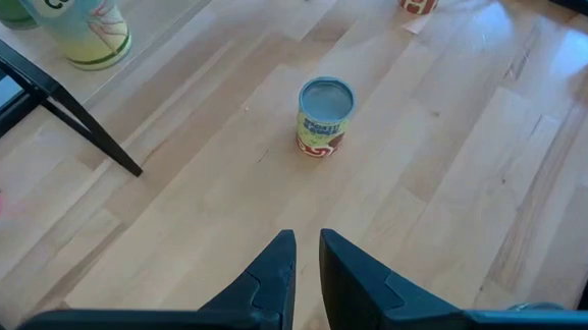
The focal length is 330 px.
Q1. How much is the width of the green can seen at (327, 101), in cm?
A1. 5.6 cm

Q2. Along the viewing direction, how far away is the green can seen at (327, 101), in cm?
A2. 37.9 cm

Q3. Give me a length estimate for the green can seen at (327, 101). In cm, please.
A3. 9.9 cm

